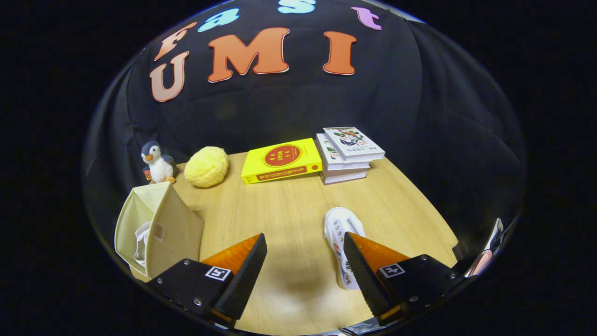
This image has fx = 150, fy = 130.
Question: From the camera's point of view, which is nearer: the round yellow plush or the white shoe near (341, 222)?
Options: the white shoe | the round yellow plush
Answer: the white shoe

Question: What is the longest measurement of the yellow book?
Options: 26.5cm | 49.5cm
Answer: 26.5cm

